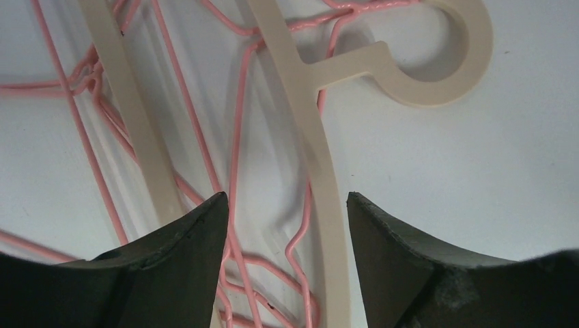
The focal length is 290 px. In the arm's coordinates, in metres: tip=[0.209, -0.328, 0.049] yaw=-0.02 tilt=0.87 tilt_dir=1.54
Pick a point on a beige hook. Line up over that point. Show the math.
Beige hook: pixel (369, 61)
Going straight down, the gripper lands at: (288, 191)
Offset right in the image ≈ 0.049 m
Offset up in the image ≈ 0.080 m
Image right, in the arm's axes = (cos(yaw), sin(yaw)) = (cos(-0.02), sin(-0.02)) = (1.000, -0.020)
Image up, in the arm's axes = (-sin(yaw), cos(yaw)) = (0.020, 1.000)
Move = offset right · image right + offset up · image up = 0.049 · (1.000, -0.020) + 0.080 · (0.020, 1.000) = (0.051, 0.079) m
Goal = tip + move = (0.209, -0.328) + (0.051, 0.079) = (0.260, -0.249) m
Length of the move = √(0.051² + 0.079²) = 0.094 m
Already lined up (within 0.02 m)? 0.094 ≥ 0.02, so no
